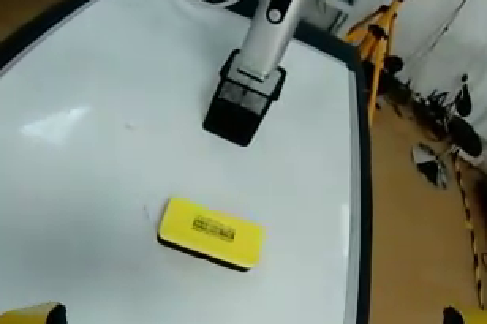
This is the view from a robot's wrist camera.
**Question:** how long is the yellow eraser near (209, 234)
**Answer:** It's 10.6 cm long.

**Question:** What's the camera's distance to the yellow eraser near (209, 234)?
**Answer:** The camera is 34.0 cm from the yellow eraser near (209, 234).

